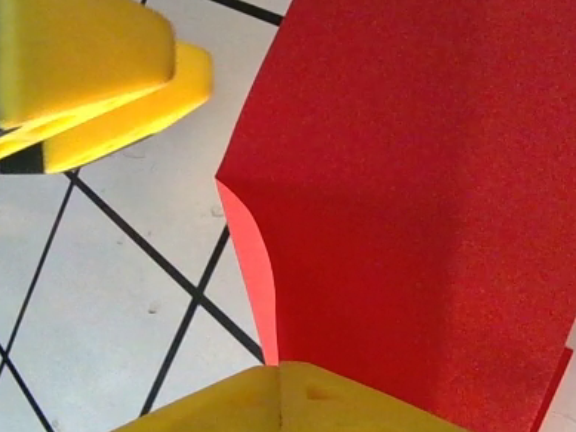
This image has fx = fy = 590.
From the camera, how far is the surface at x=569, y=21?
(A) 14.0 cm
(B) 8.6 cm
A
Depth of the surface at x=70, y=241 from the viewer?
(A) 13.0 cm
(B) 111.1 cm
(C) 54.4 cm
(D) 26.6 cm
D
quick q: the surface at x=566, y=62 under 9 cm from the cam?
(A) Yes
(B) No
B
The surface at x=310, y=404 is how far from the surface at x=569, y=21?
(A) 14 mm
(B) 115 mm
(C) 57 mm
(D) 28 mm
B
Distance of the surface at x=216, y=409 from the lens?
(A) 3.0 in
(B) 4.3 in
A
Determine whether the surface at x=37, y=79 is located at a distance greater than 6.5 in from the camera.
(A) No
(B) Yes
A
